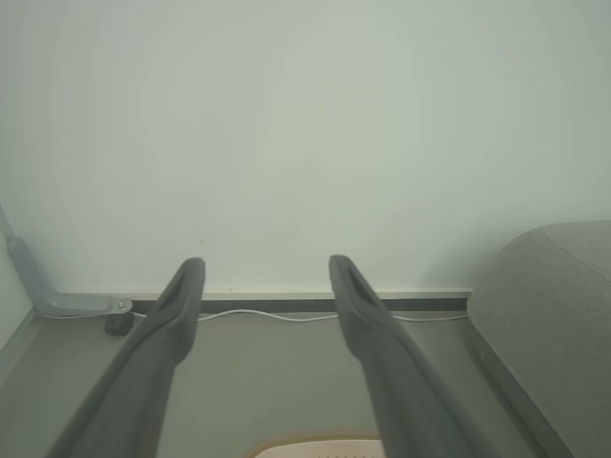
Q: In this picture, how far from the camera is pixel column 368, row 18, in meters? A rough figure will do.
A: 0.49 meters
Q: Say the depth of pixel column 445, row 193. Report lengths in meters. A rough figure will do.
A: 0.68 meters
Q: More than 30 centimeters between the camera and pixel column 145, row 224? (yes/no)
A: yes
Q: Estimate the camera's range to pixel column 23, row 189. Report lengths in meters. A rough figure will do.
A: 0.54 meters
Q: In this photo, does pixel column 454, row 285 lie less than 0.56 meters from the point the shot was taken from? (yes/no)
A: no
